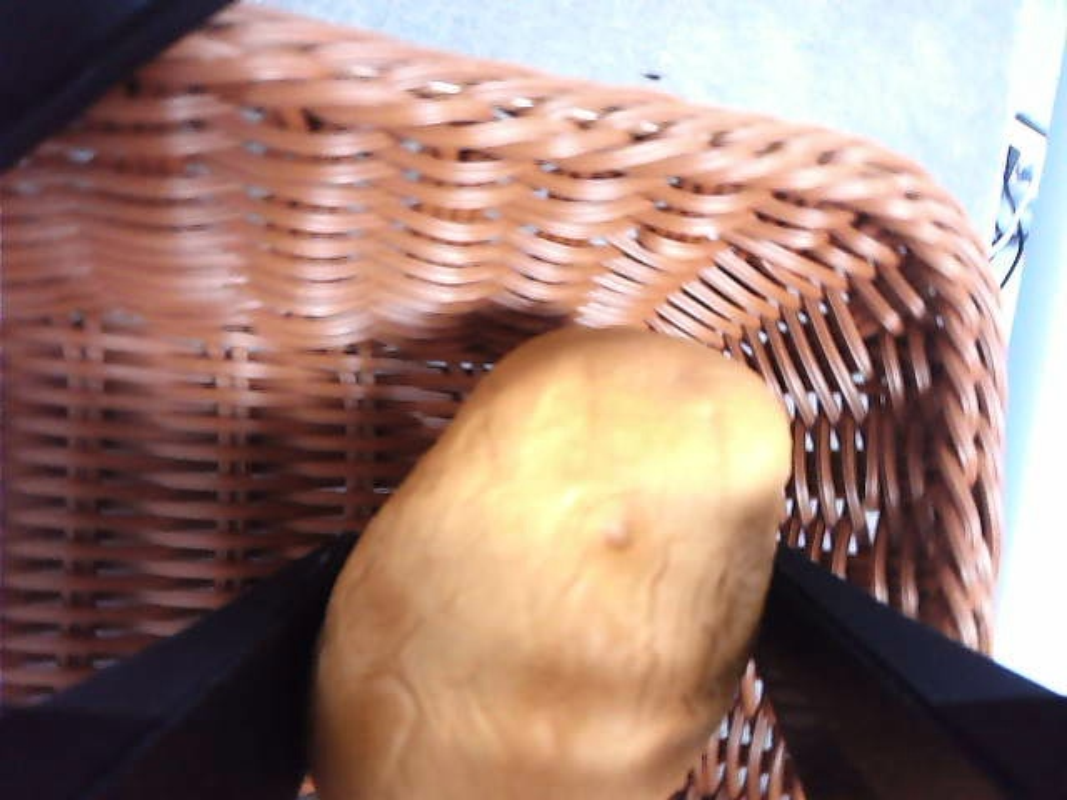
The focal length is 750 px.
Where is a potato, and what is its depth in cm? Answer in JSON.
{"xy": [559, 575], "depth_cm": 9.0}
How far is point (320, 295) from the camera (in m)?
0.145
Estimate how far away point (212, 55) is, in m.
0.103
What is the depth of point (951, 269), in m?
0.140
